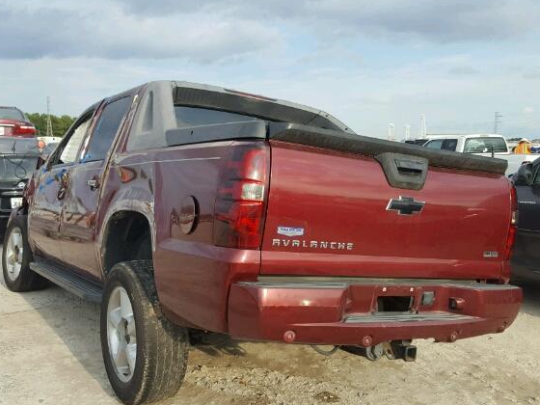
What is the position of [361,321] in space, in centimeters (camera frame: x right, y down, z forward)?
(44, 57, 275)

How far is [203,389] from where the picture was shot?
3.50 m

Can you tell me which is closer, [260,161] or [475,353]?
[260,161]

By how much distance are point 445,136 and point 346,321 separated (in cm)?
1464

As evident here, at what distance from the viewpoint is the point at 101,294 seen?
3.75 m

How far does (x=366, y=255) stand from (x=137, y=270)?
131cm

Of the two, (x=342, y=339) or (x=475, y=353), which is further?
(x=475, y=353)

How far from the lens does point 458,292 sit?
3.14 metres

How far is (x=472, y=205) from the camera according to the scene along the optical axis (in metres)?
3.23

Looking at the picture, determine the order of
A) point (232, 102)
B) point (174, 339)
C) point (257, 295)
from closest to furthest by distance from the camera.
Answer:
point (257, 295) < point (174, 339) < point (232, 102)

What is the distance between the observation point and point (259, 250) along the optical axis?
2581 mm

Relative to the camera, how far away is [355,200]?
2809 millimetres

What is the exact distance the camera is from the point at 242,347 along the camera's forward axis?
423 cm

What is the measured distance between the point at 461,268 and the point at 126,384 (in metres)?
2.01

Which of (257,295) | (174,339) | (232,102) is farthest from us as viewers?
(232,102)

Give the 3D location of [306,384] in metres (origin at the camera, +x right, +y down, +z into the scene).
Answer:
(0.23, 1.17, 3.65)

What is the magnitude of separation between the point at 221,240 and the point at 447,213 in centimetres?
131

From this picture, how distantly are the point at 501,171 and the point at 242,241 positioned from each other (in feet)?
5.86

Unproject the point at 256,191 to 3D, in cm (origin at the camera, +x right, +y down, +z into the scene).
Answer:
(-6, -5, 255)

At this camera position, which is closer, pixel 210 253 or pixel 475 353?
pixel 210 253

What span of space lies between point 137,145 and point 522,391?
116 inches

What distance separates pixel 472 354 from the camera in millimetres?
4385

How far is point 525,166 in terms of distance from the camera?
18.8 feet
